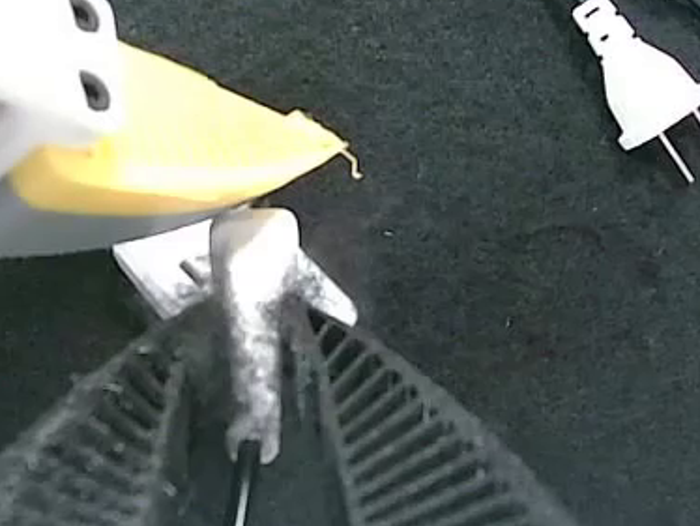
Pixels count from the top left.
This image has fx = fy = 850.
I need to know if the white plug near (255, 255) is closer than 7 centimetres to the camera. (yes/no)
no
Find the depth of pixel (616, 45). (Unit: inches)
about 8.4 inches
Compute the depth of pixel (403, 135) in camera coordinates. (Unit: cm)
about 20.7 centimetres
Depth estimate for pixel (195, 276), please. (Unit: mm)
about 173 millimetres
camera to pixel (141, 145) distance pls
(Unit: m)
about 0.103 metres
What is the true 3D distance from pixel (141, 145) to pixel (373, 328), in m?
about 0.103 metres
